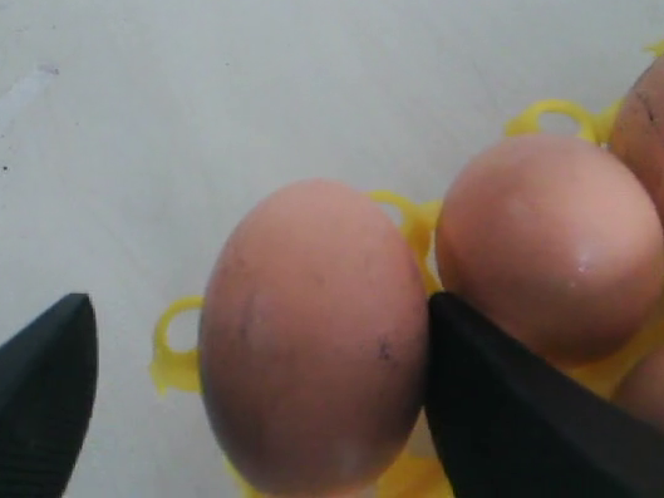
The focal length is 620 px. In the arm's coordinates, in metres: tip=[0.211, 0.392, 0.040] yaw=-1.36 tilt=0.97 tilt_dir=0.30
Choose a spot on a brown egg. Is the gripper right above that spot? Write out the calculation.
Brown egg: at (313, 341)
Spot straight below the gripper: (265, 336)
Gap right in the picture ≈ 0.010 m
Gap up in the picture ≈ -0.010 m
Picture right, in the arm's axes = (cos(yaw), sin(yaw)) = (cos(-1.36), sin(-1.36)) = (0.209, -0.978)
Picture up, in the arm's axes = (-sin(yaw), cos(yaw)) = (0.978, 0.209)
Move = gap right × picture right + gap up × picture up = 0.010 × (0.209, -0.978) + (-0.010) × (0.978, 0.209) = (-0.008, -0.012) m
New position = tip + move = (0.211, 0.392) + (-0.008, -0.012) = (0.203, 0.380) m
Distance to move = √((-0.008)² + (-0.012)²) = 0.014 m
Lined up (within 0.02 m)? 0.014 < 0.02, so yes
